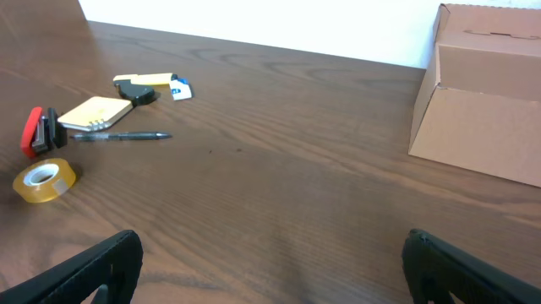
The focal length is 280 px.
If we only count the gripper's forward direction, how far is the container near x=482, y=118 from the fingertips? -> 19.9 cm
Tell me if the container near x=482, y=118 is further right than the fingers. -> Yes
